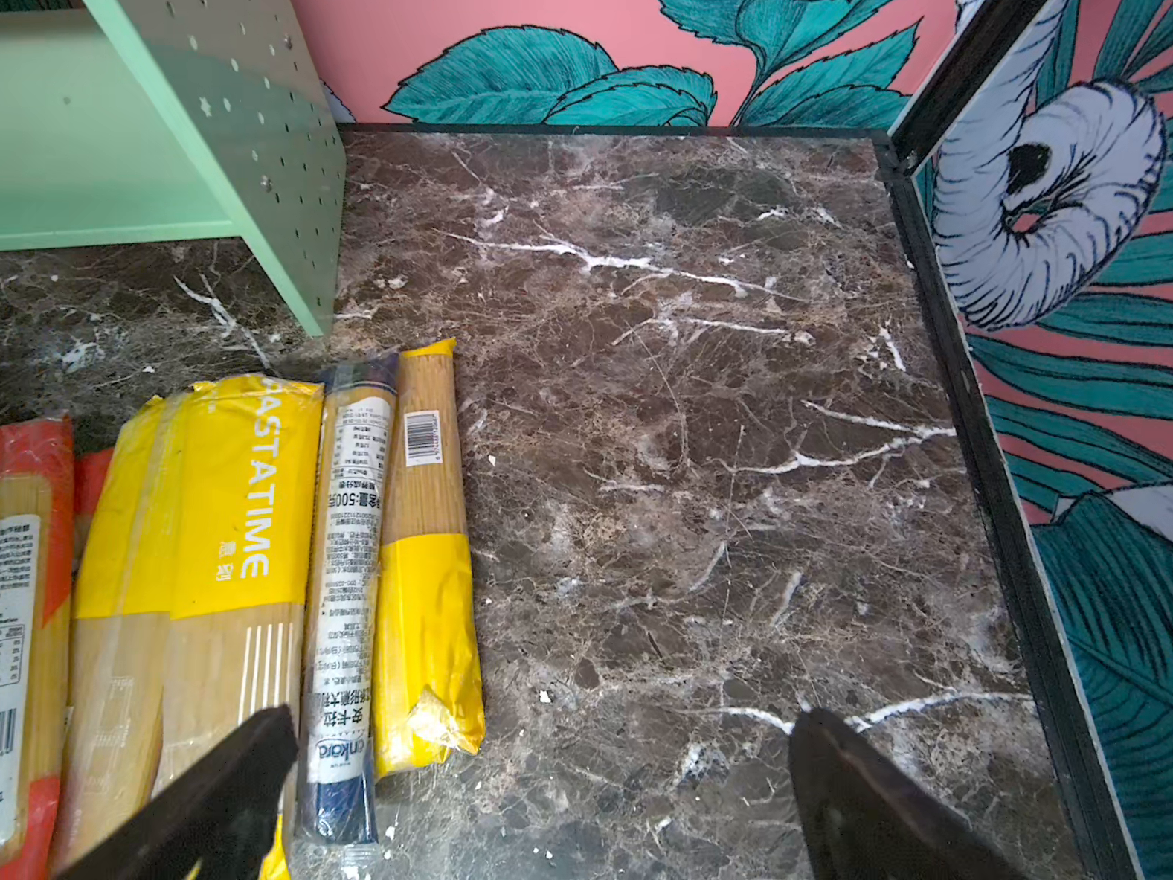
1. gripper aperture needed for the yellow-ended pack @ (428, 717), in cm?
5.5 centimeters.
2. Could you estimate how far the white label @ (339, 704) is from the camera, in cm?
27.8 centimeters.
